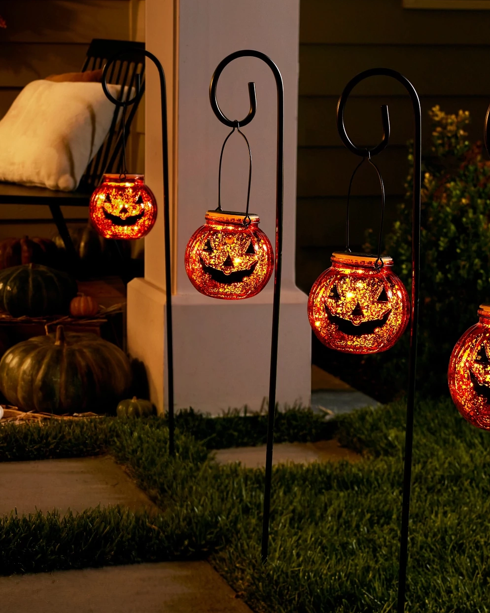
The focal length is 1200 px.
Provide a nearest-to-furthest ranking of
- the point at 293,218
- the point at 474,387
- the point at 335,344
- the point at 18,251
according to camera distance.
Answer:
the point at 474,387, the point at 335,344, the point at 293,218, the point at 18,251

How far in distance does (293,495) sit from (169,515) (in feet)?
1.07

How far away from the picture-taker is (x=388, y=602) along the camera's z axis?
2.18 metres

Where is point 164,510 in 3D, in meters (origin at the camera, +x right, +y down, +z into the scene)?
(-0.19, 0.47, 2.76)

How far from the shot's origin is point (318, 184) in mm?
5126

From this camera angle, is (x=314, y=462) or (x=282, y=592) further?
(x=314, y=462)

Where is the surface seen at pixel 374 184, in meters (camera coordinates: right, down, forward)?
(0.56, -0.53, 5.19)

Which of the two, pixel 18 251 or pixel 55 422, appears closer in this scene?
pixel 55 422

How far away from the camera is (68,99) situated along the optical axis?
4724mm

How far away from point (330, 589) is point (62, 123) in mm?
2834

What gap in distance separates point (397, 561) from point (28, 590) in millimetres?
732

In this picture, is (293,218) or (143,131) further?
(143,131)

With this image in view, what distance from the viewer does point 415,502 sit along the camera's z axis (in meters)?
2.75

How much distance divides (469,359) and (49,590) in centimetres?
106

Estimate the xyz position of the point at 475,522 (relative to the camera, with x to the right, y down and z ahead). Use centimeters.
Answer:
(51, 47, 264)

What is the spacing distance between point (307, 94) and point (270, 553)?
9.75 ft

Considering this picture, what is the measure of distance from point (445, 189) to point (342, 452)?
1164mm

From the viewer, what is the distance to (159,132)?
142 inches

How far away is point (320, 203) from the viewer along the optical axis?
16.9ft

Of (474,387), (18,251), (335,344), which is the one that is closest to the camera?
(474,387)

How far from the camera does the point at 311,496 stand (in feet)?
9.17

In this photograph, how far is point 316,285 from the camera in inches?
87.4

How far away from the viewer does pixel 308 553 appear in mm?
2389
